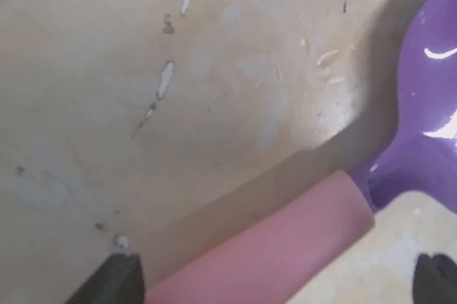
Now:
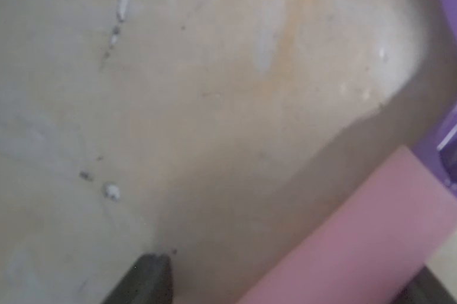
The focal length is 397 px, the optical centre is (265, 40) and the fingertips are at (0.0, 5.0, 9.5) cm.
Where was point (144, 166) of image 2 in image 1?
[154, 221]
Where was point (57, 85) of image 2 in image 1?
[90, 147]
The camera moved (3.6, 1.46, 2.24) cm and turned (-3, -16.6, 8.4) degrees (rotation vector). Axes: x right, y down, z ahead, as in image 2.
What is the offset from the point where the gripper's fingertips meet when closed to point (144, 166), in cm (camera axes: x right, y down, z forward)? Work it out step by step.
Match in image 1: (154, 221)
Lens distortion: small
Corrected for the turn = (154, 221) rotated by (3, 16.6, -8.4) degrees = (297, 197)
Parallax in x = 297 - 144 = 153 px
Pixels from centre = 297 - 265 = 32 px
Depth = (focal length * move right - pixels from centre * move ahead) / parallax = (397 * 3.6 - 32 * 2.24) / 153 = (1429.2 - 71.68) / 153 = 1357.52 / 153 = 8.9 cm
Right of the camera = (x - centre x) * depth / focal length = (144 - 265) * 8.9 / 397 = -2.7 cm
Down from the camera = (y - centre y) * depth / focal length = (166 - 40) * 8.9 / 397 = 2.8 cm
Offset = (right, down, depth) - fingertips = (-2.7, 2.8, 8.9) - (0.0, 5.0, 9.5) = (-2.7, -2.2, -0.6) cm
Would closing now pinch that exact spot? no
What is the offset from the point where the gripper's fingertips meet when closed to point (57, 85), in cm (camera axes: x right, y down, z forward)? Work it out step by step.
Match in image 1: (90, 147)
Lens distortion: small
Corrected for the turn = (90, 147) rotated by (3, 16.6, -8.4) degrees = (230, 132)
Parallax in x = 230 - 57 = 173 px
Pixels from centre = 230 - 265 = -35 px
Depth = (focal length * move right - pixels from centre * move ahead) / parallax = (397 * 3.6 - (-35) * 2.24) / 173 = (1429.2 - (-78.4)) / 173 = 1507.6 / 173 = 8.7 cm
Right of the camera = (x - centre x) * depth / focal length = (57 - 265) * 8.7 / 397 = -4.6 cm
Down from the camera = (y - centre y) * depth / focal length = (85 - 40) * 8.7 / 397 = 1.0 cm
Offset = (right, down, depth) - fingertips = (-4.6, 1.0, 8.7) - (0.0, 5.0, 9.5) = (-4.6, -4.0, -0.8) cm
Would closing now pinch that exact spot? no
